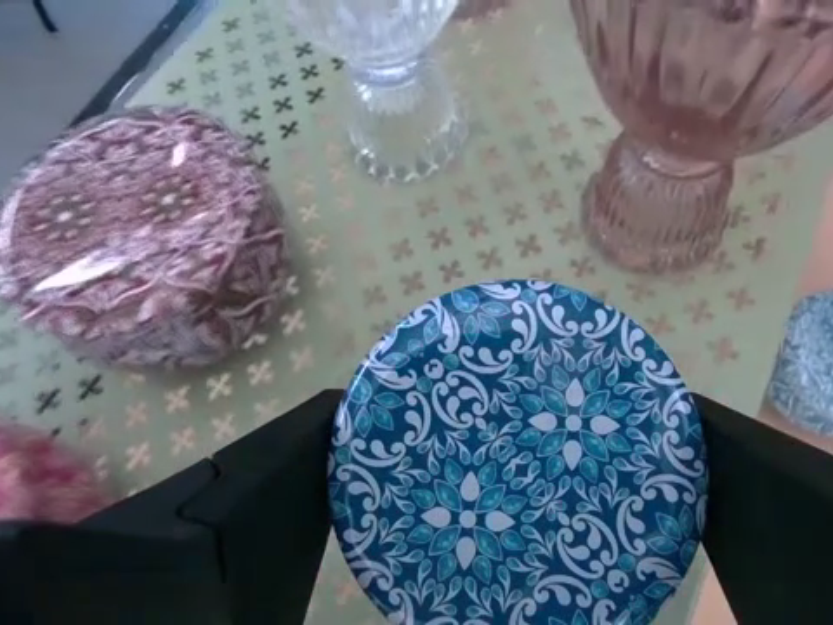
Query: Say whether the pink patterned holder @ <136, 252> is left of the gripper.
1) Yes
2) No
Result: 1
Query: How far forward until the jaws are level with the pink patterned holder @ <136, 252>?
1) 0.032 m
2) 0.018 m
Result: 2
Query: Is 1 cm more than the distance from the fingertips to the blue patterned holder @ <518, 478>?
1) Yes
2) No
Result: 2
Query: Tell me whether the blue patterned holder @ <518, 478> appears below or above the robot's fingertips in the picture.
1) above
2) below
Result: 2
